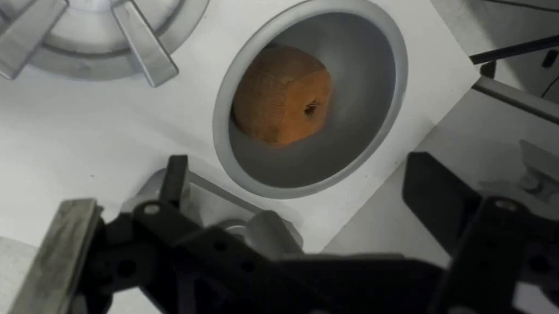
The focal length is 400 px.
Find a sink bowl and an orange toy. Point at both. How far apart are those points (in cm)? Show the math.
Sink bowl: pixel (392, 110), depth ≈ 34.4 cm
Orange toy: pixel (284, 94), depth ≈ 30.1 cm
Difference across the image ≈ 10.0 cm
Depth difference = 34.4 - 30.1 = 4.3 cm
Straight-line distance = √(difference across the image² + depth difference²) = √(10.0² + 4.3²) = 10.9 cm
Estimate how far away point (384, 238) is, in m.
0.362
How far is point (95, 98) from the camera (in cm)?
25.5
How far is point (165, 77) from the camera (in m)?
0.233
